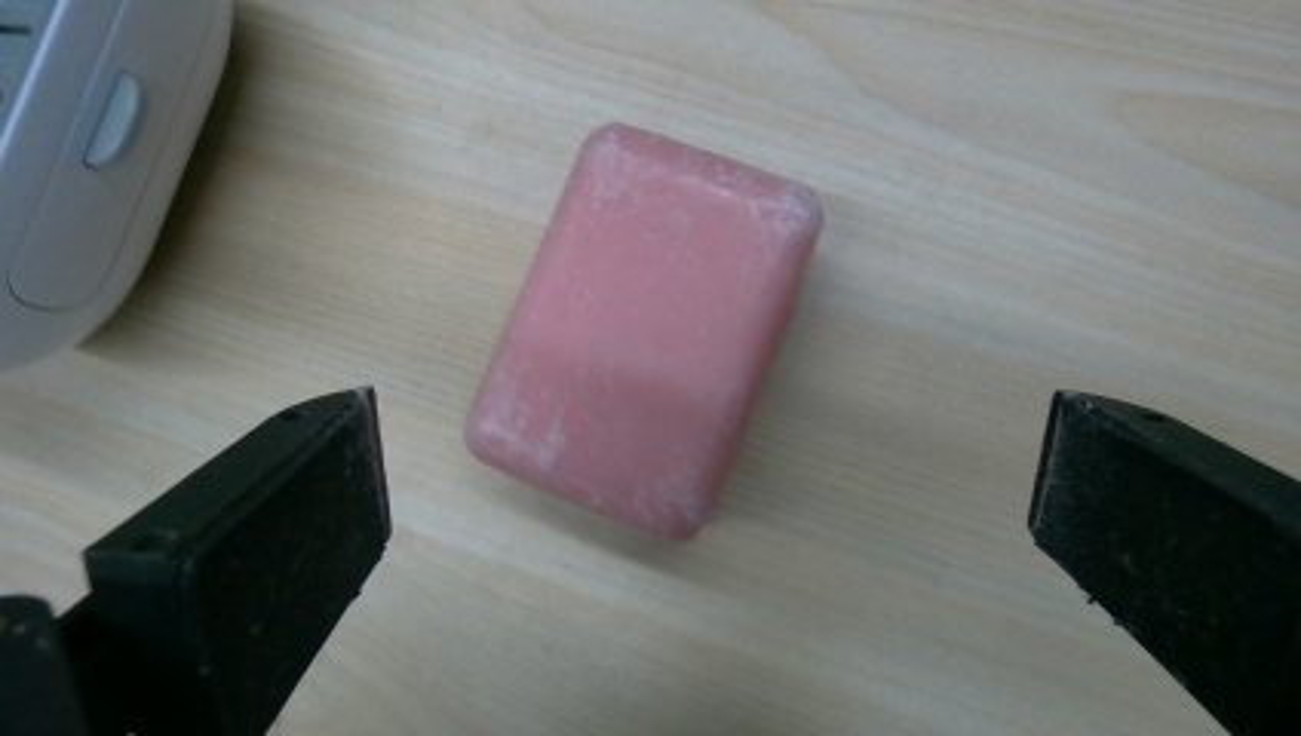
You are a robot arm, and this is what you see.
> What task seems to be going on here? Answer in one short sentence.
The open gripper seems to be getting ready to pick up the pink bar.
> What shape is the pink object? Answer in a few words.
A rectangular block with rounded corners
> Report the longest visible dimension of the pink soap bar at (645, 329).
74 millimetres.
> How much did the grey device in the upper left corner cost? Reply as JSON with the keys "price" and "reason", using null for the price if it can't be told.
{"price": null, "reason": "The photo doesn't show what the device cost."}
